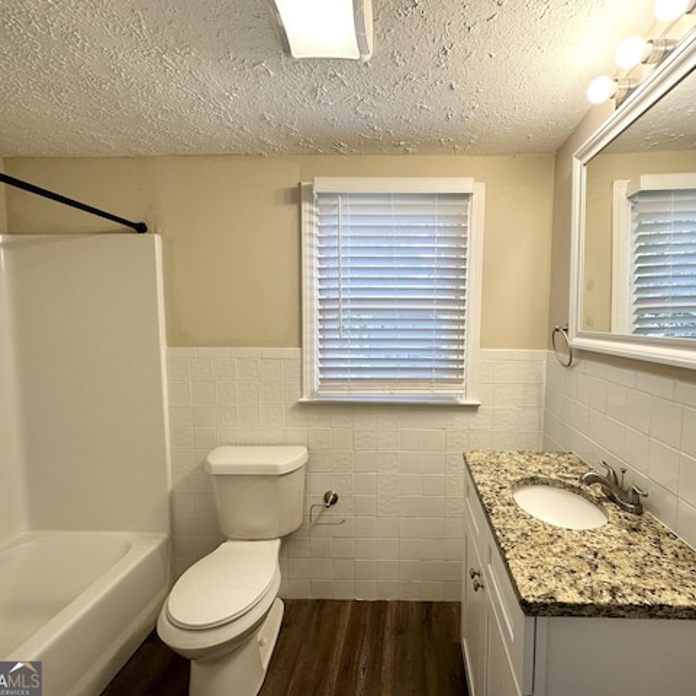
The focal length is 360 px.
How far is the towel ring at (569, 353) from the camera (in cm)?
157.5
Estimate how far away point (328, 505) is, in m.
1.77
